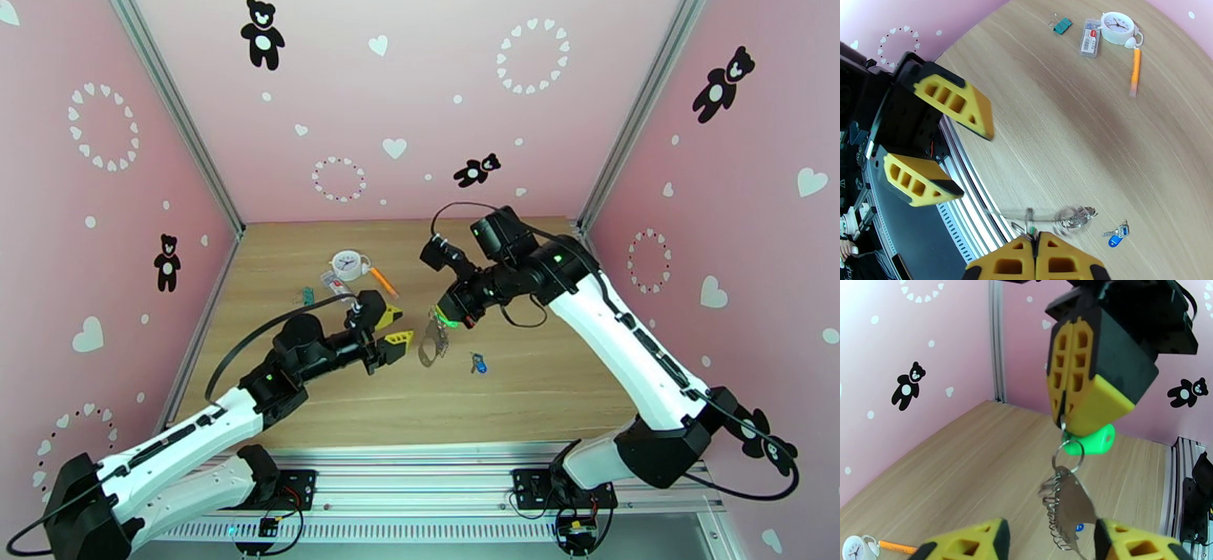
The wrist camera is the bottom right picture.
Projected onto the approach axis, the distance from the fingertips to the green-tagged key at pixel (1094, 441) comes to 2.2 inches.
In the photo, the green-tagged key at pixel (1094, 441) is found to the right of the gripper.
